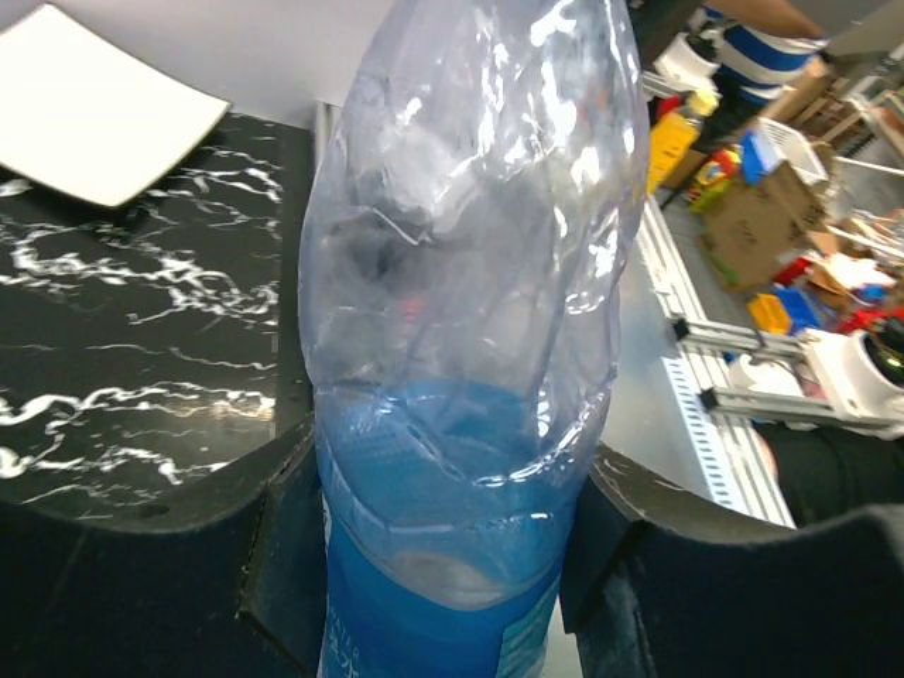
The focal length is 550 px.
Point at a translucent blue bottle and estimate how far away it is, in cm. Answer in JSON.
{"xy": [472, 222], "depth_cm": 7.9}
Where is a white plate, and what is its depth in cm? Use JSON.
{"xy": [95, 123], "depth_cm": 54.8}
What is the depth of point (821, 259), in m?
2.572
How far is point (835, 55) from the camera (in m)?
3.093
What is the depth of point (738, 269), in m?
2.530
